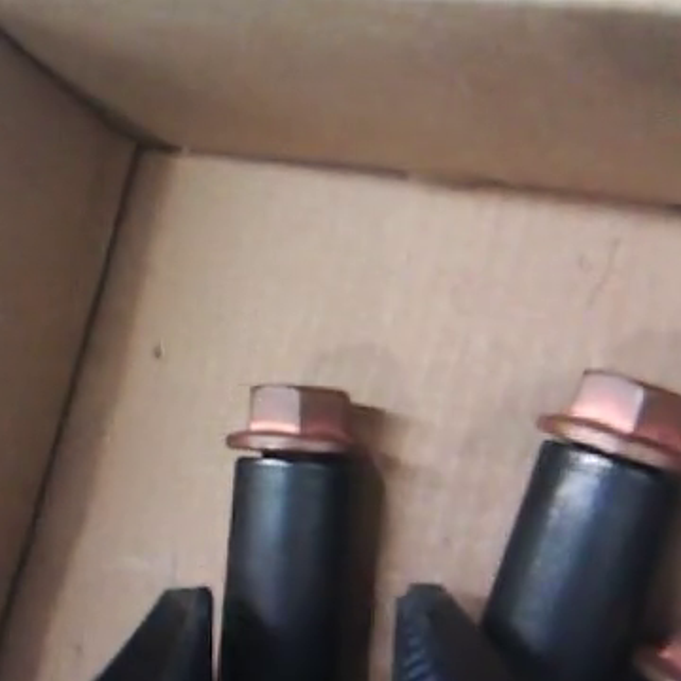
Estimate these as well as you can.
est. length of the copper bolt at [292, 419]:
1.3 centimeters.
